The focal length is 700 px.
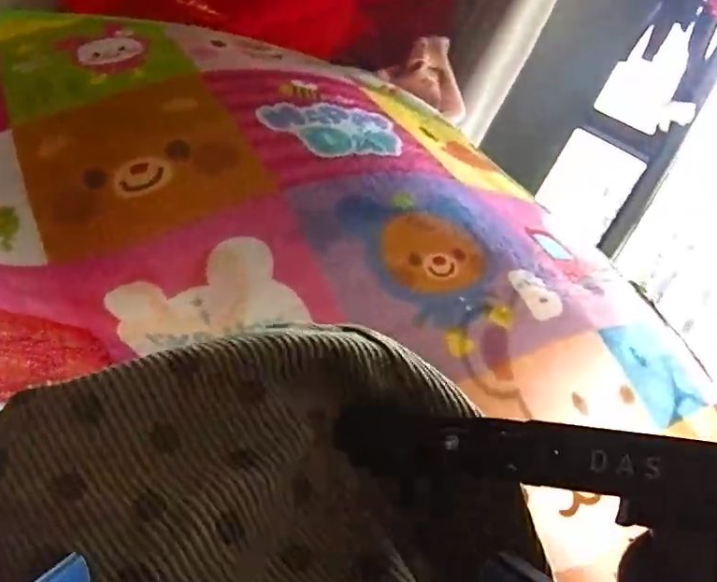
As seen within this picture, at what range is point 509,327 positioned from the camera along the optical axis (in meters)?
0.526

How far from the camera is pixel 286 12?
2.837ft

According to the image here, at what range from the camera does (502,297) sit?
0.539 meters

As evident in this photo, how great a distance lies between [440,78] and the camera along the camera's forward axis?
90.1cm

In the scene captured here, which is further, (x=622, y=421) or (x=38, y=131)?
(x=38, y=131)

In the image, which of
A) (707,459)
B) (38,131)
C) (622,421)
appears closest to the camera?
(707,459)

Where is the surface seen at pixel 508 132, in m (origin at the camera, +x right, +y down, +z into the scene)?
(0.264, -0.283, 1.193)

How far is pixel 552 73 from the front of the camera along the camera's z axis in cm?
117.7

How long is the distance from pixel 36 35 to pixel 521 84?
0.799 meters

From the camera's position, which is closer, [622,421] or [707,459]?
[707,459]

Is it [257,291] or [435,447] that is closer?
[435,447]

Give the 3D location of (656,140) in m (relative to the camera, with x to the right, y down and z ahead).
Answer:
(1.269, -0.667, 2.744)

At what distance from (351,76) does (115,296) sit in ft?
1.443

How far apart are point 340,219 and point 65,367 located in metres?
0.260

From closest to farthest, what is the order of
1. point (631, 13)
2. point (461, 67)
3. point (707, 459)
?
point (707, 459) → point (461, 67) → point (631, 13)

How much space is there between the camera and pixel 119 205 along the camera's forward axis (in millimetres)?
538

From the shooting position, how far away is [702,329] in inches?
99.23

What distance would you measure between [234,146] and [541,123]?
79.1 cm

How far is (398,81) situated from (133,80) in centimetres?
38.9

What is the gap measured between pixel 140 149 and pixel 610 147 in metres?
2.811

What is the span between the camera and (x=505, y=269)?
559mm

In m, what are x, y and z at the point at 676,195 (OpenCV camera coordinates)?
(1.341, -0.435, 2.725)

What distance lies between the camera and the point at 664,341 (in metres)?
0.589
